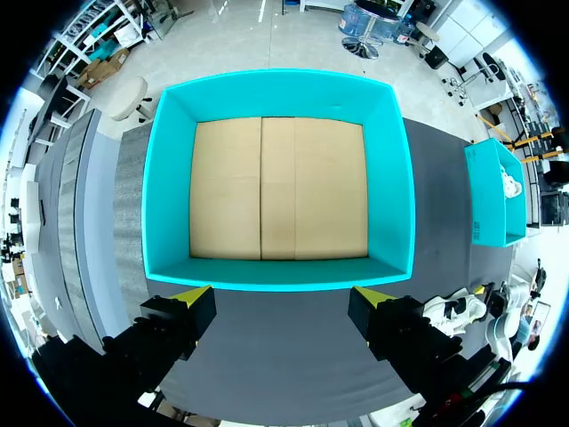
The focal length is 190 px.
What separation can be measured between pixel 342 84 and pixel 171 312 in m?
0.329

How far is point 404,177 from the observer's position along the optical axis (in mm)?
221

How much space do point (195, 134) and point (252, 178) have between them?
6.52 inches

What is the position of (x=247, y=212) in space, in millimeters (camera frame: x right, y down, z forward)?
(-65, -11, 340)

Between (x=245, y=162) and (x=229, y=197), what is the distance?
74 mm

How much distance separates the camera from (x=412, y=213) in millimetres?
209

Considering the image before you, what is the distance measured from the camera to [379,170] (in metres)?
0.295

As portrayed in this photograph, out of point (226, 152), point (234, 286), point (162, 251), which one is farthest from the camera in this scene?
point (226, 152)

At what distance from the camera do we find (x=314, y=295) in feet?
1.132

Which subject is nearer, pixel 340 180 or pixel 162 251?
pixel 162 251

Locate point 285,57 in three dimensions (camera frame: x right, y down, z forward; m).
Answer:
(0.007, -0.418, 0.357)

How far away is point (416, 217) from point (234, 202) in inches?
15.43

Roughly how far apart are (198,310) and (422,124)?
576 millimetres

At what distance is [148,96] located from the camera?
360 millimetres

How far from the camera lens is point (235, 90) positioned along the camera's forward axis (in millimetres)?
248

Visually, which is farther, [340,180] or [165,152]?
[340,180]

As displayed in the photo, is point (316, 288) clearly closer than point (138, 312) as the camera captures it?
Yes

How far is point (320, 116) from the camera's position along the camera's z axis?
0.336m

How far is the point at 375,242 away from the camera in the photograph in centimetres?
31.3

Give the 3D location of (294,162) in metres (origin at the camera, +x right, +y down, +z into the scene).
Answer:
(0.022, -0.105, 0.343)

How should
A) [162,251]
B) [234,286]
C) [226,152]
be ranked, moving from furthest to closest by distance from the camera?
1. [226,152]
2. [162,251]
3. [234,286]

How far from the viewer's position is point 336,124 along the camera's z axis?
342mm

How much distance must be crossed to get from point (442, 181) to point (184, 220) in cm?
60.3
